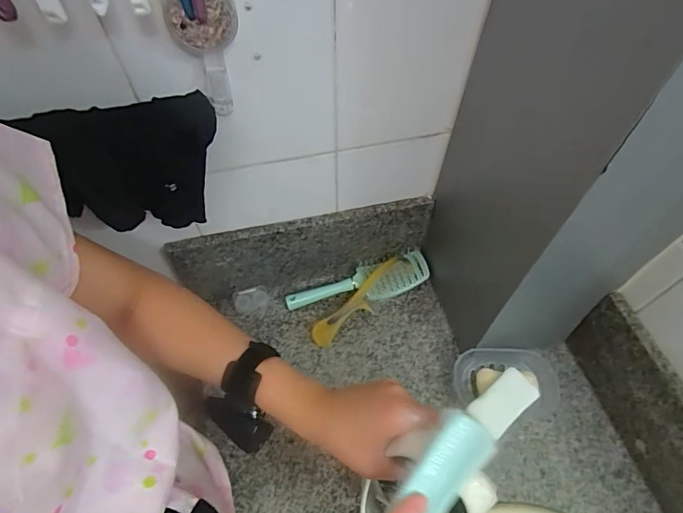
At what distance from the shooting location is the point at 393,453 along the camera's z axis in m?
0.33

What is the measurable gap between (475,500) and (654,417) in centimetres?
38.1

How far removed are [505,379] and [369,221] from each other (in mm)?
310

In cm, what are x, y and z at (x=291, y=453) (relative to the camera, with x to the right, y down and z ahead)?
(-7.0, 27.9, 56.6)

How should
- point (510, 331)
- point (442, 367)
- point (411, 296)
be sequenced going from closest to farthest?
1. point (510, 331)
2. point (442, 367)
3. point (411, 296)

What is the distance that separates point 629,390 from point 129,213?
678mm

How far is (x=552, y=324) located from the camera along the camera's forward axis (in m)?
0.60

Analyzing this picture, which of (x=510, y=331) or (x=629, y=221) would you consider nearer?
(x=629, y=221)

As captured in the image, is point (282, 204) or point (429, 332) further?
point (429, 332)

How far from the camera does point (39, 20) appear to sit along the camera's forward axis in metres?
0.35

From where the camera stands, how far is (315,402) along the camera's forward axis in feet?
1.19

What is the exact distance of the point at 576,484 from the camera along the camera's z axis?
0.54m

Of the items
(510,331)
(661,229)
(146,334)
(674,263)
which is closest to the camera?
(146,334)

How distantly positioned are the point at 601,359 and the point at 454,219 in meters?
0.31

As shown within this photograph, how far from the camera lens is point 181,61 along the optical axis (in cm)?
40.1

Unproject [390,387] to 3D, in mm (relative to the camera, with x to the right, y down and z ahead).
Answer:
(44, 117, 355)

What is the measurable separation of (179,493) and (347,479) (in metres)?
0.25

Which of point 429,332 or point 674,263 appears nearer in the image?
point 674,263

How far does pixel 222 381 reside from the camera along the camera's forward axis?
15.42 inches

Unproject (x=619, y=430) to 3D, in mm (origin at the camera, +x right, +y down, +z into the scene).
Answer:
(418, 262, 577)

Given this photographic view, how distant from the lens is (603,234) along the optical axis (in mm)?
409

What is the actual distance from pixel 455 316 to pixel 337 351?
0.21 m

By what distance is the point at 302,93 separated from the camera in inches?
18.09
